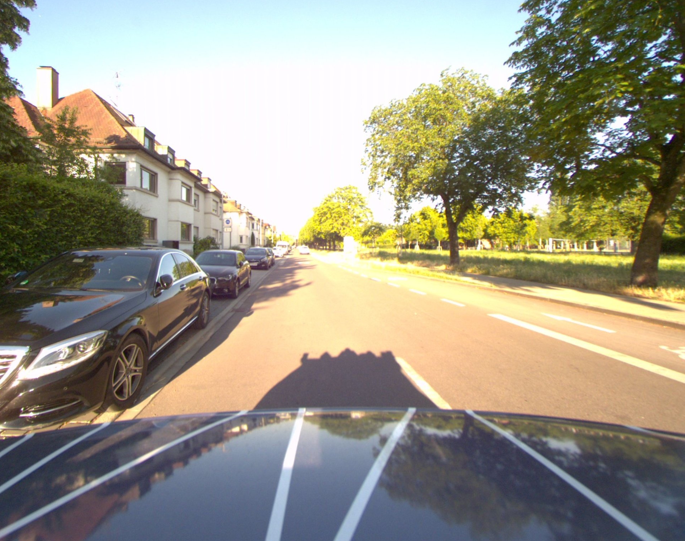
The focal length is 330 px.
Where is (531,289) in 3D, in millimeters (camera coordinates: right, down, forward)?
(5899, 549, 11308)

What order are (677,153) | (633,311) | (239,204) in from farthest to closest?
(239,204) > (677,153) > (633,311)

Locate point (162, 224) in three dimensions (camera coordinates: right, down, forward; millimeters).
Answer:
(-12337, -3068, 20534)

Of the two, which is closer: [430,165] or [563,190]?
[563,190]

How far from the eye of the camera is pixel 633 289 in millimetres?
9680

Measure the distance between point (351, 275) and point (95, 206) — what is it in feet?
40.1

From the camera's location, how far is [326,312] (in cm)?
820

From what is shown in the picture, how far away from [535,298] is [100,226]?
1231 centimetres

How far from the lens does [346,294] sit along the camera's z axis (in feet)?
36.0

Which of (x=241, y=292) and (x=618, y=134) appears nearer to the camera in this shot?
(x=241, y=292)

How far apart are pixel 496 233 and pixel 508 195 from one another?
6150 cm

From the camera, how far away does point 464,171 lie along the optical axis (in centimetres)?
1527

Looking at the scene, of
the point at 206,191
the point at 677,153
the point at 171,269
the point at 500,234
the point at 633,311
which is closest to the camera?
the point at 171,269

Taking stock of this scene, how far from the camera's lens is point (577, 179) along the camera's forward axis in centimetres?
950

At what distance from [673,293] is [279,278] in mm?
13345

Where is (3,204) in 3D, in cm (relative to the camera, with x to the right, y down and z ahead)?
(-666, -127, 549)

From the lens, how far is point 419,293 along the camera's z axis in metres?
11.0

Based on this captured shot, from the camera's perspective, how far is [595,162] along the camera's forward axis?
1008 centimetres

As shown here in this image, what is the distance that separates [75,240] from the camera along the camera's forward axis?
25.3 ft

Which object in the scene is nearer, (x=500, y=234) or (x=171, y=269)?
(x=171, y=269)

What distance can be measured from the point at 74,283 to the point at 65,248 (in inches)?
177

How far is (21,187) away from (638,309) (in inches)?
543

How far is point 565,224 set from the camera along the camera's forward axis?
129 feet
